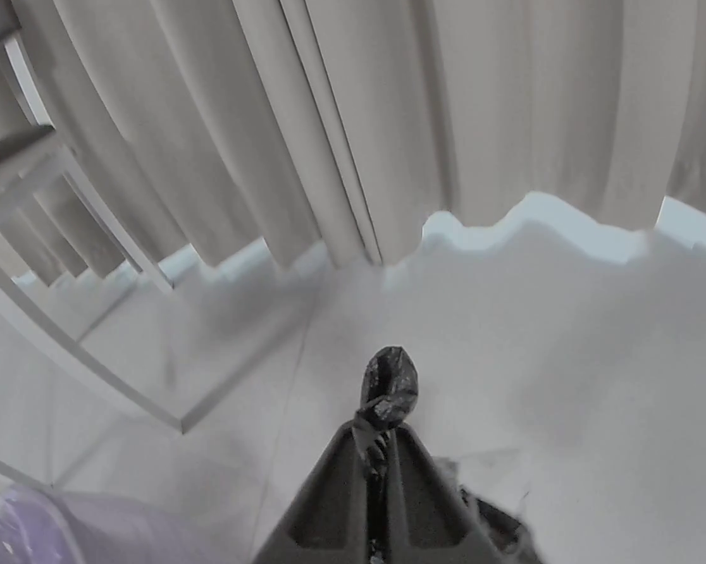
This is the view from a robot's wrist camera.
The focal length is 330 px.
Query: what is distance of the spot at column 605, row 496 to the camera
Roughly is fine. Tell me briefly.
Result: Approximately 24 cm.
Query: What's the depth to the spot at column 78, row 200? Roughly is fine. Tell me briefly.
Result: It's roughly 65 cm from the lens.
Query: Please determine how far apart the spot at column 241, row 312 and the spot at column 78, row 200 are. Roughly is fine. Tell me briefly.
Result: roughly 54 cm
